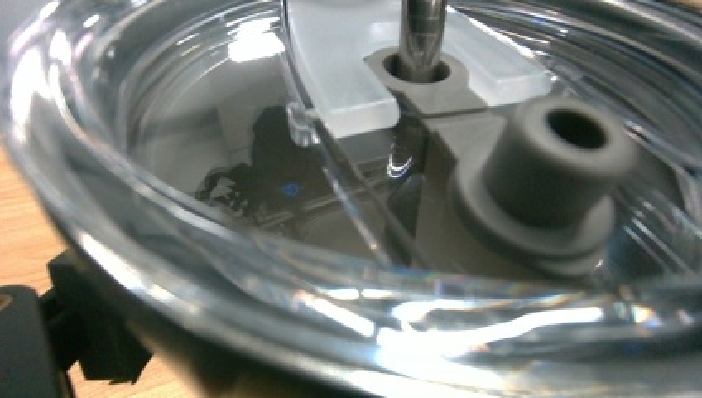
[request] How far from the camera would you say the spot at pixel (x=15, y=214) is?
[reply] Looking through the camera, the spot at pixel (x=15, y=214) is about 22.7 centimeters away.
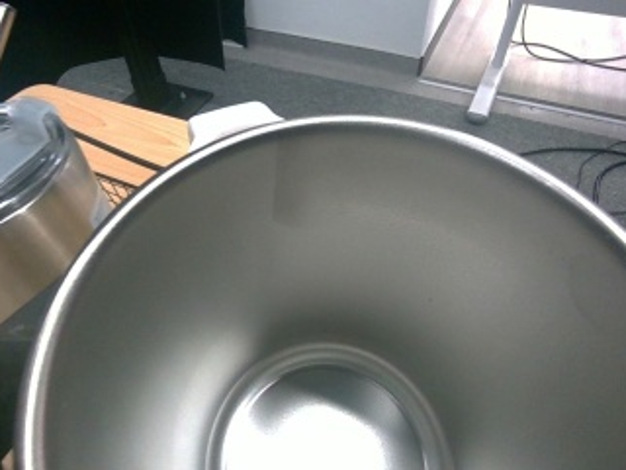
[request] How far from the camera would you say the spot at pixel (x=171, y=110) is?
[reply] Looking through the camera, the spot at pixel (x=171, y=110) is about 151.0 centimeters away.
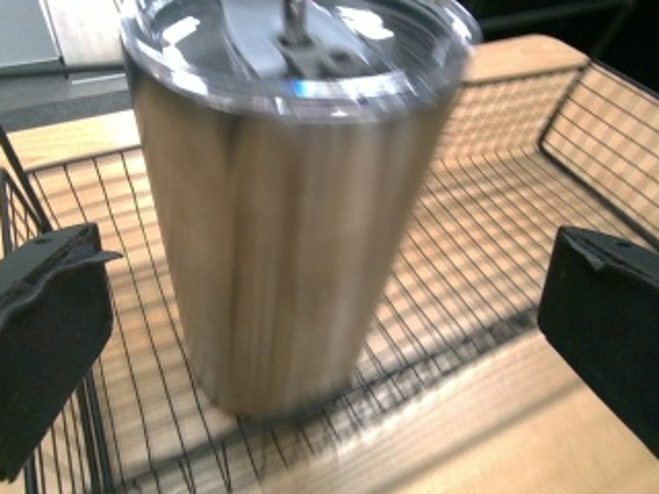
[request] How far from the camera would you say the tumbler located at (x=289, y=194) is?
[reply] Looking through the camera, the tumbler located at (x=289, y=194) is about 10.3 centimeters away.
